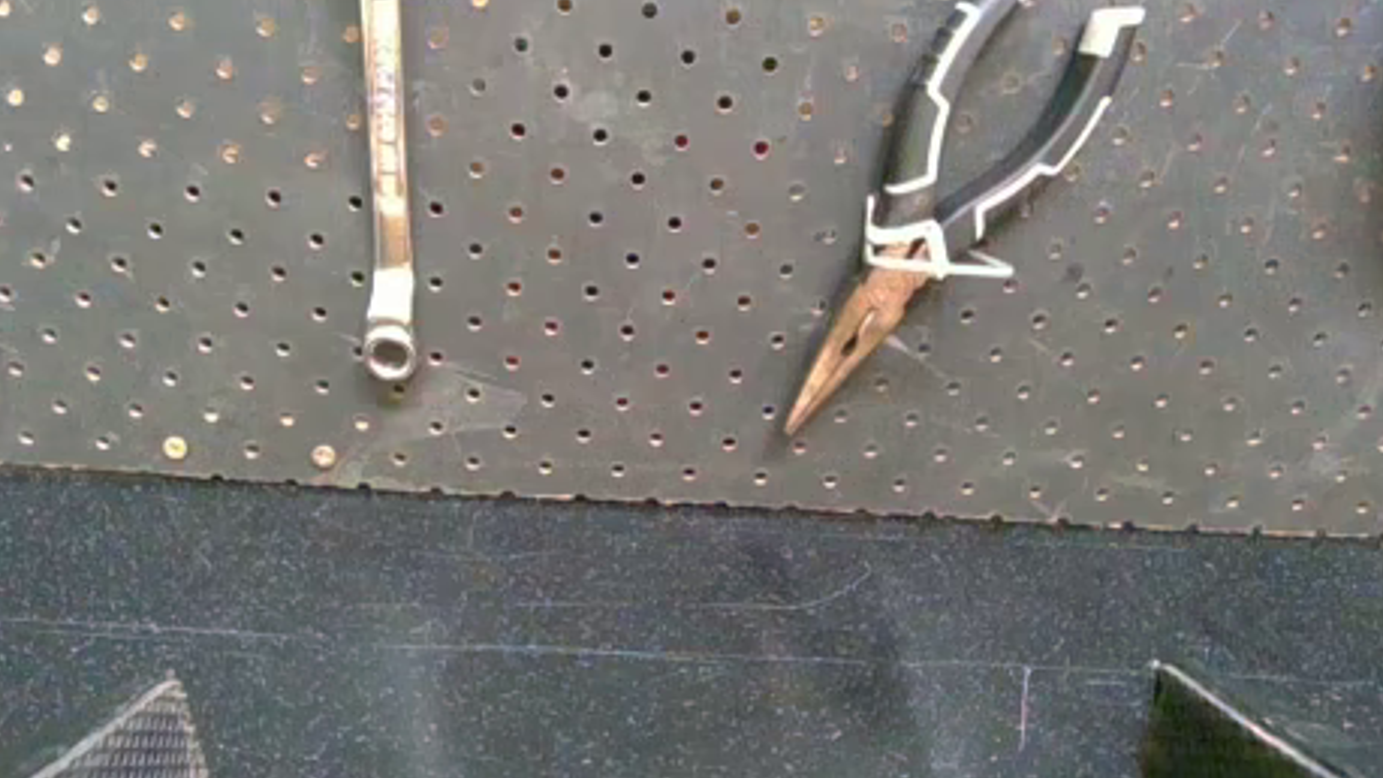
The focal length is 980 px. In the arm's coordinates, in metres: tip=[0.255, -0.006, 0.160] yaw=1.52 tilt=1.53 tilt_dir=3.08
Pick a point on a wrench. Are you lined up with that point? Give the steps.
Wrench: pixel (393, 98)
Spot straight below the gripper: below the picture
Gap right in the picture ≈ -0.093 m
Gap up in the picture ≈ 0.230 m
Picture right, in the arm's axes = (cos(yaw), sin(yaw)) = (cos(1.52), sin(1.52)) = (0.051, 0.999)
Picture up, in the arm's axes = (-sin(yaw), cos(yaw)) = (-0.999, 0.051)
Move = gap right * picture right + gap up * picture up = -0.093 * (0.051, 0.999) + 0.230 * (-0.999, 0.051) = (-0.235, -0.081) m
Target = tip + move = (0.255, -0.006) + (-0.235, -0.081) = (0.020, -0.087) m
Distance to move = sqrt((-0.235)^2 + (-0.081)^2) = 0.249 m
Lined up (within 0.02 m)? 0.249 >= 0.02, so no
